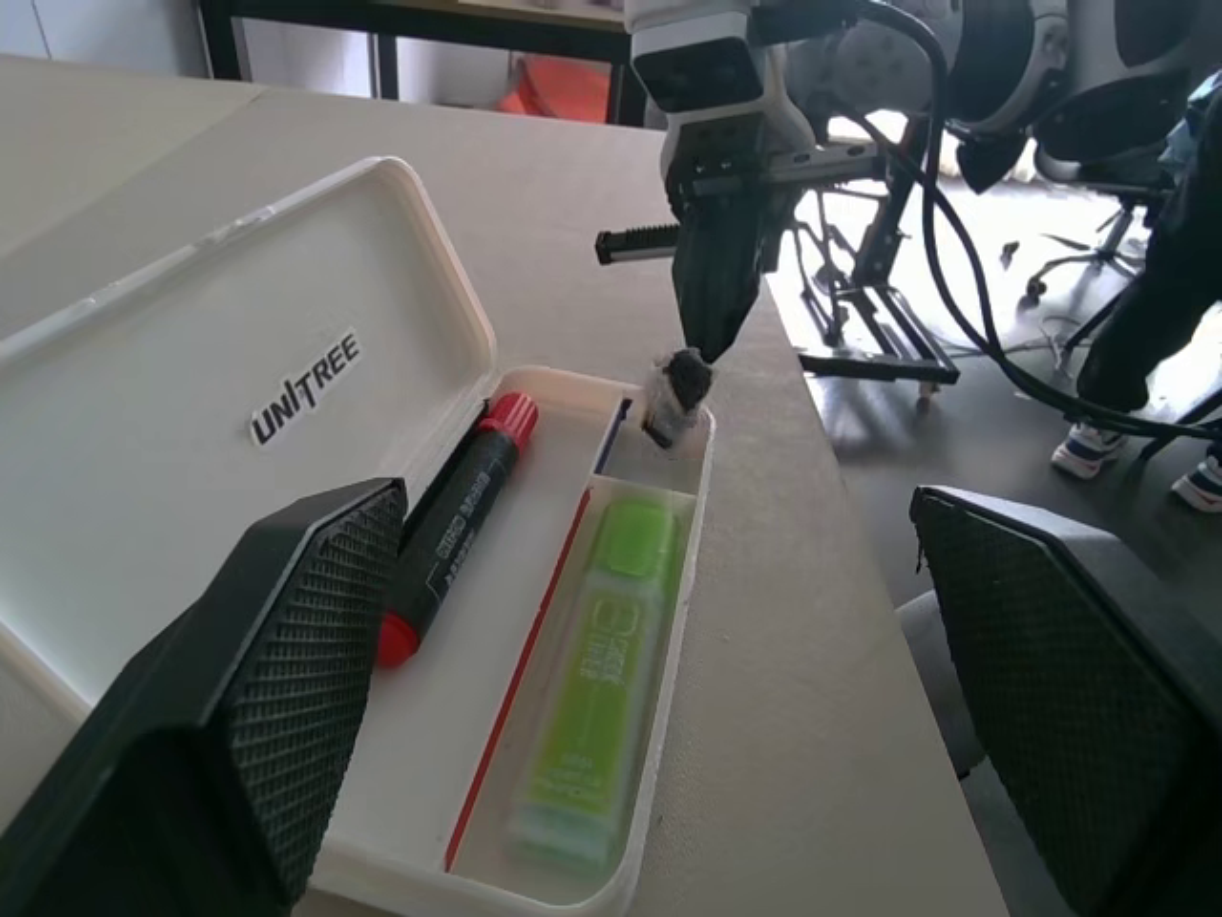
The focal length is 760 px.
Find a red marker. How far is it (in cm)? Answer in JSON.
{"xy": [440, 545], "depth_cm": 21.4}
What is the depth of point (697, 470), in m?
0.282
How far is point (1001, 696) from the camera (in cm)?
8.0
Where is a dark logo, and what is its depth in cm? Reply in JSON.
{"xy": [298, 400], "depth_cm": 20.9}
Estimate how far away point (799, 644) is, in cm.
22.5
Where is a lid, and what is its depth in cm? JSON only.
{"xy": [308, 352], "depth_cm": 21.4}
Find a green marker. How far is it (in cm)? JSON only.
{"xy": [569, 810], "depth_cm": 17.0}
